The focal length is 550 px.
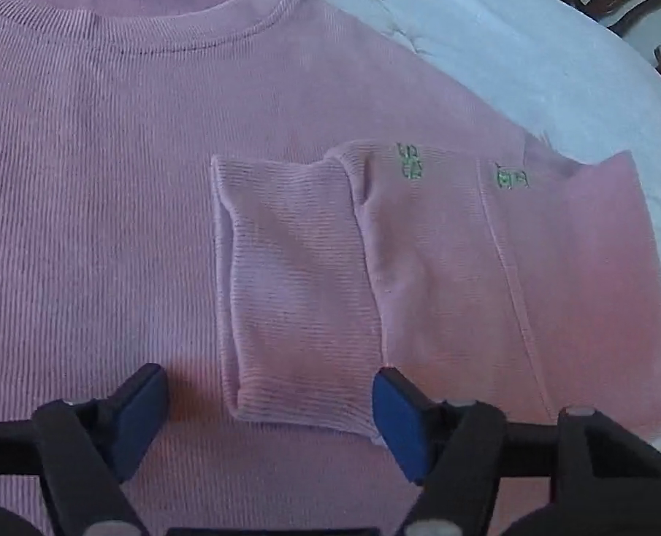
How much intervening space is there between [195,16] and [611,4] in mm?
2541

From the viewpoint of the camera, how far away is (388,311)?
196 mm

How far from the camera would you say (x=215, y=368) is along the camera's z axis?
0.16m

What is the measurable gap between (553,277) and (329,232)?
13.9cm

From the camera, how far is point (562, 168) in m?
0.34

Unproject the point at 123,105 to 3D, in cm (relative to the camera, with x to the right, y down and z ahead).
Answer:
(-7.6, -6.1, 18.6)

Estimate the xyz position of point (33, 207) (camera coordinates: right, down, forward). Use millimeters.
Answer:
(-92, -19, 151)

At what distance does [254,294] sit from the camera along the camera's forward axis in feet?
0.56

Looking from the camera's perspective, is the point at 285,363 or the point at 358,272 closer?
the point at 285,363

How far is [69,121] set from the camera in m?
0.17

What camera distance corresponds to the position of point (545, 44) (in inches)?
18.08

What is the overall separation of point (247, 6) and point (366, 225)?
130 mm

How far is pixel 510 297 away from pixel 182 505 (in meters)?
0.17

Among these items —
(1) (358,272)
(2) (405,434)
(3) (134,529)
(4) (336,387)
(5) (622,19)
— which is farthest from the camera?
(5) (622,19)

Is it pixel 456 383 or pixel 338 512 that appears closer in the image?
pixel 338 512

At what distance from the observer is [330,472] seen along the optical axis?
0.545ft

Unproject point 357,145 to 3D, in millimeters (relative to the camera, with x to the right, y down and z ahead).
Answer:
(12, -52, 229)

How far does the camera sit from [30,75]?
0.17m

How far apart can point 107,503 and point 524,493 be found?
18.4 cm

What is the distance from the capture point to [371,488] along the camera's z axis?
0.561 feet

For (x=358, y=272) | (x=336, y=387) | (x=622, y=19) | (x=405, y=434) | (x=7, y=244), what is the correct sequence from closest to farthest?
(x=405, y=434) → (x=7, y=244) → (x=336, y=387) → (x=358, y=272) → (x=622, y=19)

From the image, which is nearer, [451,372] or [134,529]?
[134,529]

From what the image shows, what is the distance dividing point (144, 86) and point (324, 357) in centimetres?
12.3
